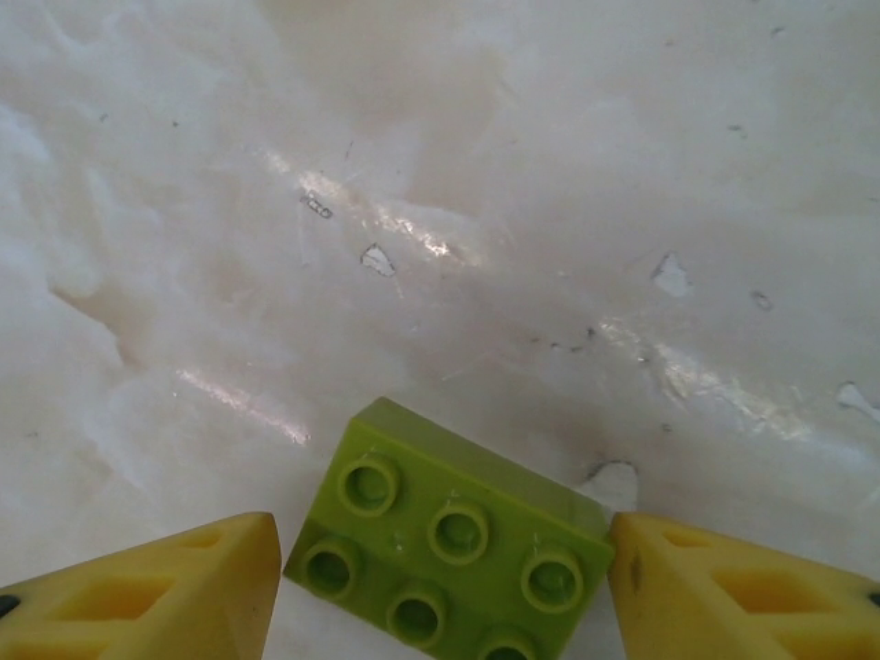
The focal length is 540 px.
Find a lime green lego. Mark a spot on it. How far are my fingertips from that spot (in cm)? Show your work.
Where the fingertips would meet: pixel (443, 540), depth ≈ 9.3 cm
Lime green lego: pixel (450, 546), depth ≈ 8.4 cm
Forward = object depth − fingertip depth = 8.4 − 9.3 = -0.9 cm
Right of the fingertips ≈ 0.1 cm
Down from the fingertips ≈ -0.2 cm
Straight-line distance = √(forward² + right² + down²) = √((-0.9)² + 0.1² + (-0.2)²) = 0.9 cm
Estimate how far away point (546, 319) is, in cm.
10.2
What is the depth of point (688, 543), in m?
0.08
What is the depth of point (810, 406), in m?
0.10
